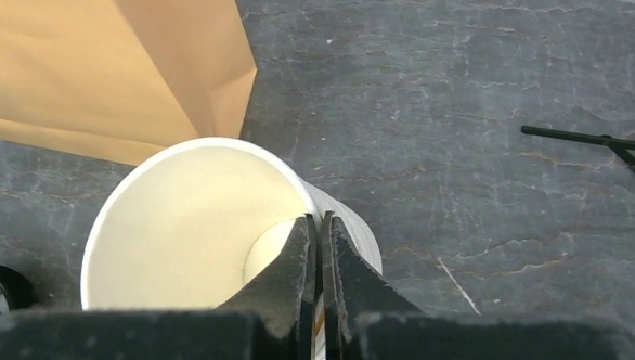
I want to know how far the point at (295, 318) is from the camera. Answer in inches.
3 inches
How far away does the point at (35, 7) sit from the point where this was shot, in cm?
19 centimeters
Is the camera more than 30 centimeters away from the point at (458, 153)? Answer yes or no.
yes
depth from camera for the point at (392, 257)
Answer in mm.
379 millimeters
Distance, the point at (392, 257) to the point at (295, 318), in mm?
315 millimeters
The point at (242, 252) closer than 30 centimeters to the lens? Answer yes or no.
yes
